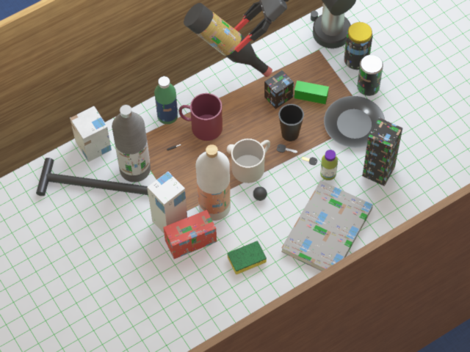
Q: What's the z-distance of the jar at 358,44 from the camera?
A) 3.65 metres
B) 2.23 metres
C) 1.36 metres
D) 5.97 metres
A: A
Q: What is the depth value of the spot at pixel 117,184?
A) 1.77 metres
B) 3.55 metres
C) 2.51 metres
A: B
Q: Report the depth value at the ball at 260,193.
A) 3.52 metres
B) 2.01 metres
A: A
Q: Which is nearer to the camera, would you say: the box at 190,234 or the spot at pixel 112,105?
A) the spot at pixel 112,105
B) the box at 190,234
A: B
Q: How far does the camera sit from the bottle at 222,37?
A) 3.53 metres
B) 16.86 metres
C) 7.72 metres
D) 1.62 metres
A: A
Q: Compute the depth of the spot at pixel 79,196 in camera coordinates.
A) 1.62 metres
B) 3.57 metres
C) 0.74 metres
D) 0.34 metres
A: B
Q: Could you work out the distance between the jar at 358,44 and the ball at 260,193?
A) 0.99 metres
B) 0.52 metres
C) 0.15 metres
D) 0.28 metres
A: B
